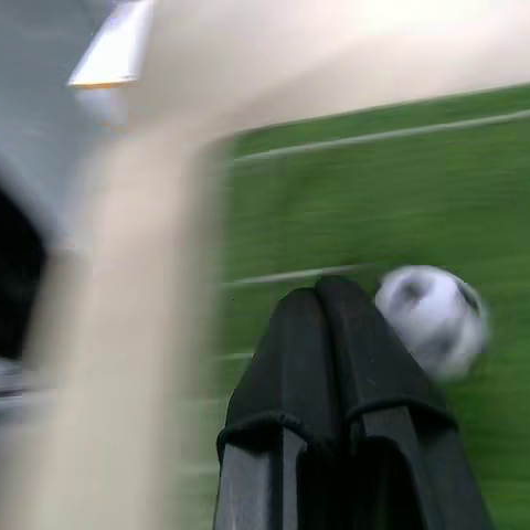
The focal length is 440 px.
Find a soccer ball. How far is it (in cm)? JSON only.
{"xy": [438, 315], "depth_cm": 8.3}
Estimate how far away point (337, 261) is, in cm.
10.9
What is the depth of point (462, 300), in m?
0.09
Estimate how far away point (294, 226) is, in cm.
11.8
